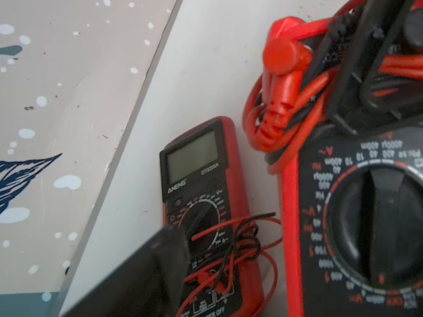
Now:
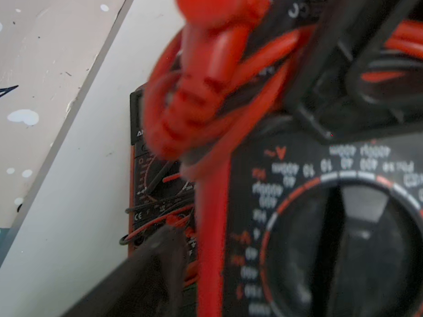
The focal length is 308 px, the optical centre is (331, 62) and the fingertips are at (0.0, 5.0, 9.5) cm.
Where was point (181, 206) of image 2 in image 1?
[211, 262]
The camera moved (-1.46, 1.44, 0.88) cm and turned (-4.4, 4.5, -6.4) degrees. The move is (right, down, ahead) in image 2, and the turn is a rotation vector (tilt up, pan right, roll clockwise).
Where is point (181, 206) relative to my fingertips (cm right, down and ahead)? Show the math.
Same point in image 1: (211, 262)
Lens distortion: small, but non-square pixels can throw off triangulation
Depth by eye ~ 26.2 cm
Right of the camera ~ -12.8 cm
Down from the camera ~ 11.5 cm
From the fingertips = (right, down, depth) - fingertips = (-12.8, 11.5, 26.2) - (0.0, 5.0, 9.5) = (-12.8, 6.5, 16.7) cm
If I closed now, would that point be between the fingertips? no
